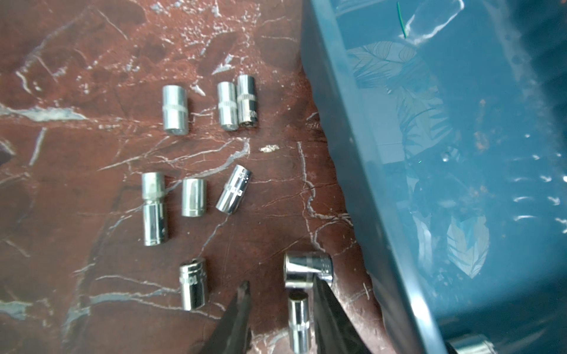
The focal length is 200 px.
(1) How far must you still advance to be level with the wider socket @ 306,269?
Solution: Roughly 0.014 metres.
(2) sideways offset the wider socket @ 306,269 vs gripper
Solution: 0.013 metres to the right, more or less.
